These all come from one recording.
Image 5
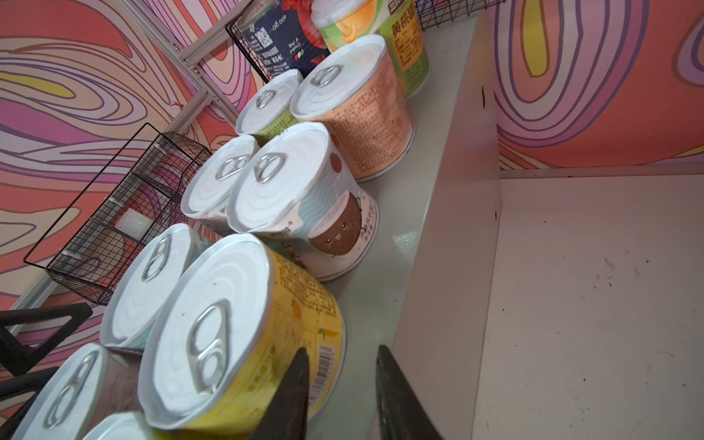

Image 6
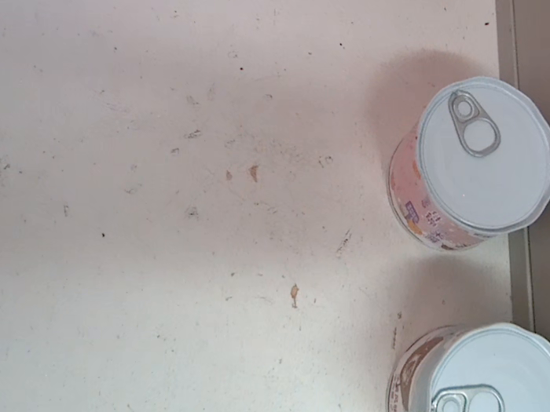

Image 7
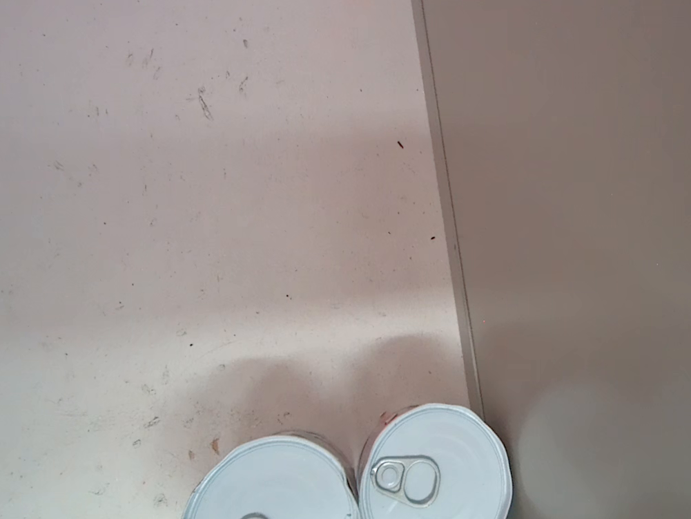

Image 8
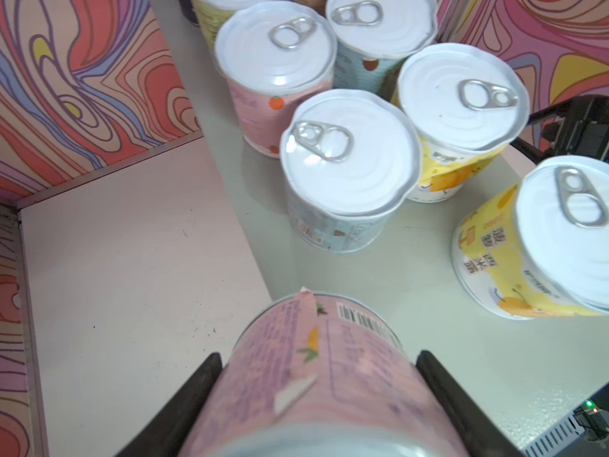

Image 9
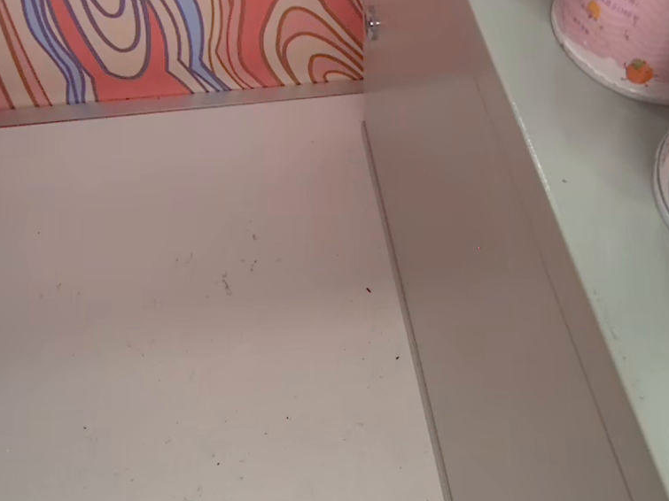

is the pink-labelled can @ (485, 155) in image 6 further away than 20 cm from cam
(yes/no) yes
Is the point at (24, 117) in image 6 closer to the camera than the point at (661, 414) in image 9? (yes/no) no
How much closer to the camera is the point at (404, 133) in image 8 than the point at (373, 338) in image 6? 13.9 cm
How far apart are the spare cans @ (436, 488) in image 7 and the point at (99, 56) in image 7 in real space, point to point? 32.1 cm
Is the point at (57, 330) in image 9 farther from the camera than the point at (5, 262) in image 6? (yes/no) yes
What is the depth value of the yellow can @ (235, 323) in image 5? 9.5 cm
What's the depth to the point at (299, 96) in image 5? 18.9 cm
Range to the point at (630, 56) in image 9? 18.5 cm
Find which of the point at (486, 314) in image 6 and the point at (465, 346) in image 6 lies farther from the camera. the point at (486, 314) in image 6
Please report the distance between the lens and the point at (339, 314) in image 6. 28.1 cm
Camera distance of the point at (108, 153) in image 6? 29.6 cm
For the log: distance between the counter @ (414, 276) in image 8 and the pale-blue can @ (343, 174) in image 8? 9.0 cm
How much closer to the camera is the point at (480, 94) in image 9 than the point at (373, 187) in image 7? 10.2 cm
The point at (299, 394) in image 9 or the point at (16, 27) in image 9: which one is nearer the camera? the point at (299, 394) in image 9
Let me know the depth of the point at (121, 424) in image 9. 51.5 cm
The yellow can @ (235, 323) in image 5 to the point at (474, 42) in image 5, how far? 27.9 cm
